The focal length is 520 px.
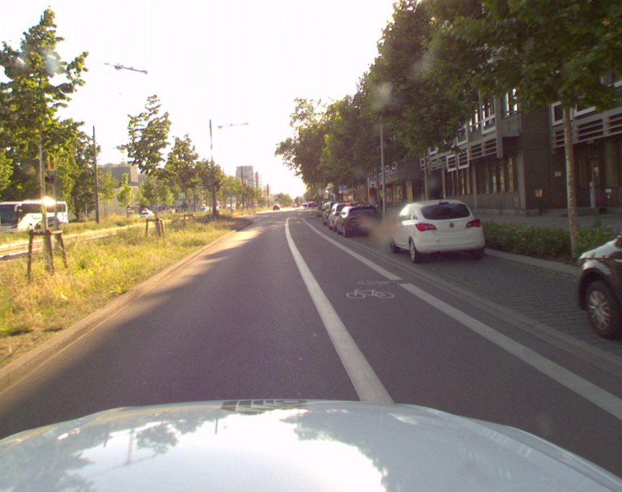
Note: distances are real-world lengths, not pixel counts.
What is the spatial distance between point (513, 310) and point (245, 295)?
4219mm

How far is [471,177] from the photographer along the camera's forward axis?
36968mm

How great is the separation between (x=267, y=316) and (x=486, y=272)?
5.52 m

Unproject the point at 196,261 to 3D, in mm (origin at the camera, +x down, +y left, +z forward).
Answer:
(432, 3429, 15136)

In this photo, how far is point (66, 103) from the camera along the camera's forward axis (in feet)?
34.6

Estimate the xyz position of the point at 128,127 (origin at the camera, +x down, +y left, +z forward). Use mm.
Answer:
(-5017, 7943, 21408)

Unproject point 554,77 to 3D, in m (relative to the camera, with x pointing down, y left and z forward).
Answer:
(-3.61, -5.20, 11.67)

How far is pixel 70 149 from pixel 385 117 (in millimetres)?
13785

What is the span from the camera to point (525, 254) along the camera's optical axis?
13.0 m

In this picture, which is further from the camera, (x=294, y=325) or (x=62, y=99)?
(x=62, y=99)

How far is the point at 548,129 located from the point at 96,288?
997 inches

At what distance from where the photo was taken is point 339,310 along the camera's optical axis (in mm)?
7842

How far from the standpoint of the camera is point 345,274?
465 inches

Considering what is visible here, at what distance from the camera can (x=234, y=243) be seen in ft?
74.4

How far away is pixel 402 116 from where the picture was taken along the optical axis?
67.7 feet

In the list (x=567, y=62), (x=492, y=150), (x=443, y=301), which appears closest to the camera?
(x=443, y=301)

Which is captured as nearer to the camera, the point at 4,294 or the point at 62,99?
the point at 4,294

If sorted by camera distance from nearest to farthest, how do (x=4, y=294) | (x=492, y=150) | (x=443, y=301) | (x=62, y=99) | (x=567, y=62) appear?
(x=4, y=294) < (x=443, y=301) < (x=567, y=62) < (x=62, y=99) < (x=492, y=150)

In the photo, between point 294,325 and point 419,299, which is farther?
point 419,299

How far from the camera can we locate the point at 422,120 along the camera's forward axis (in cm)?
2096

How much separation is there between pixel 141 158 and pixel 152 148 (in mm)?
970

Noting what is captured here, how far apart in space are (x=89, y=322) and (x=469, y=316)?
4.99 meters

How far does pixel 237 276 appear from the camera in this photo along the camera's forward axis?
462 inches
